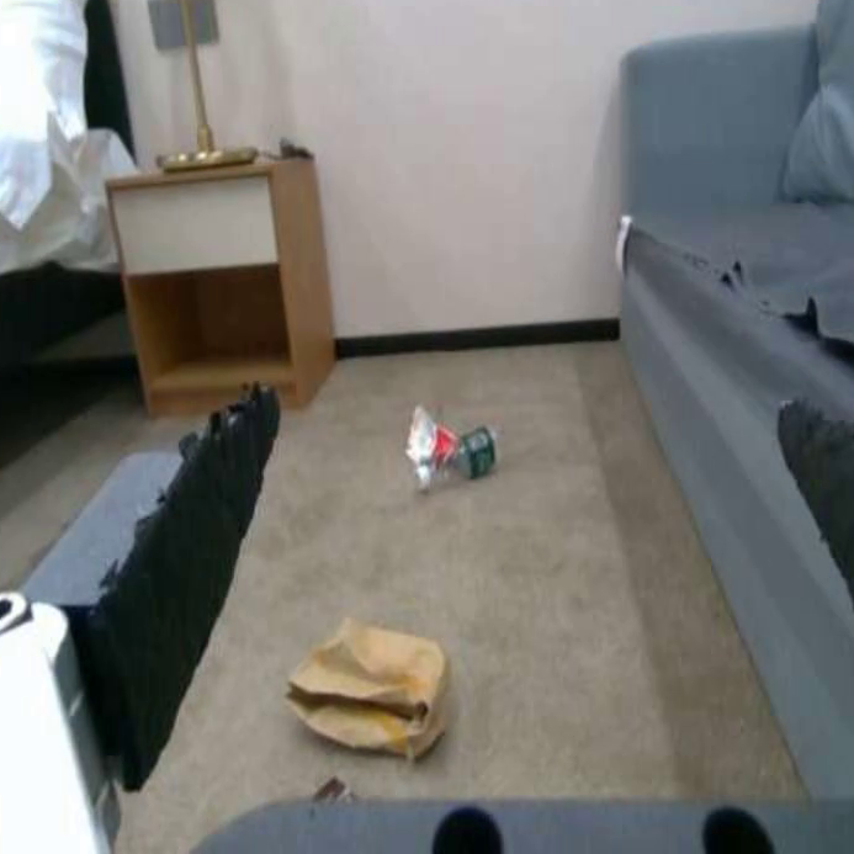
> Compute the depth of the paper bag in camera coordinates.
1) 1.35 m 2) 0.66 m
2
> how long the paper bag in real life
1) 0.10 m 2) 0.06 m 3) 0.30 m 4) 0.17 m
4
